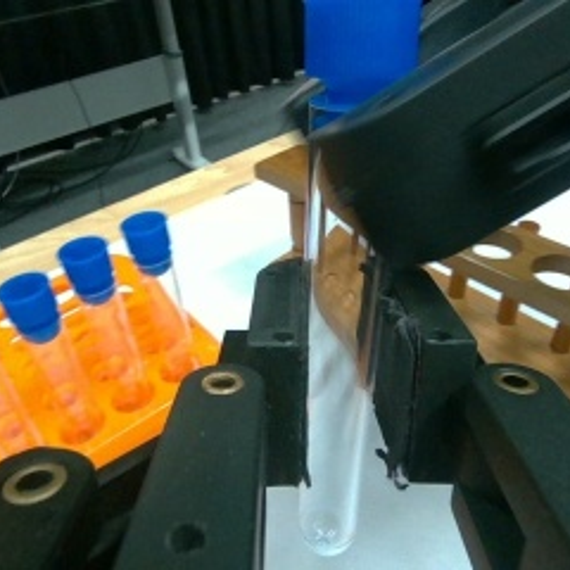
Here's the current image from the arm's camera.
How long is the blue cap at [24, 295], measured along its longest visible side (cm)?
I'd guess 2.2 centimetres.
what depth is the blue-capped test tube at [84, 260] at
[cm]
Roughly 16.6 centimetres.
